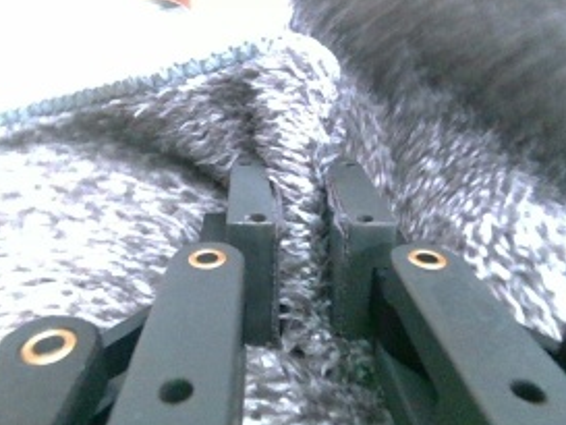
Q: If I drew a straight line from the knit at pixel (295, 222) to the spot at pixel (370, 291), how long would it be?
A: 23 mm
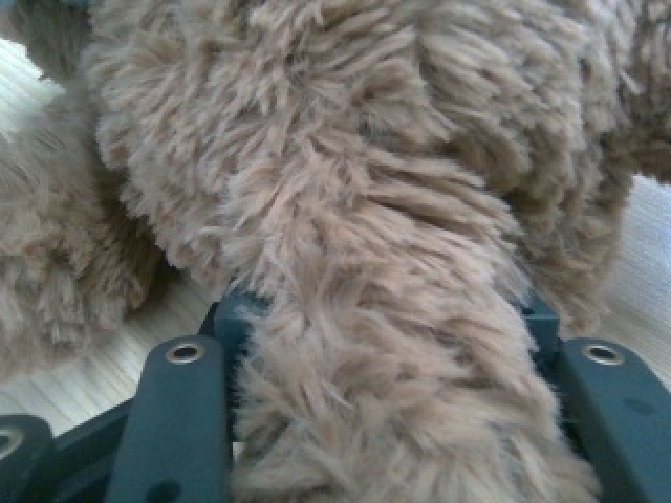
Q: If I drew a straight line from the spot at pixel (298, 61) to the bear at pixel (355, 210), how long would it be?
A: 26 mm
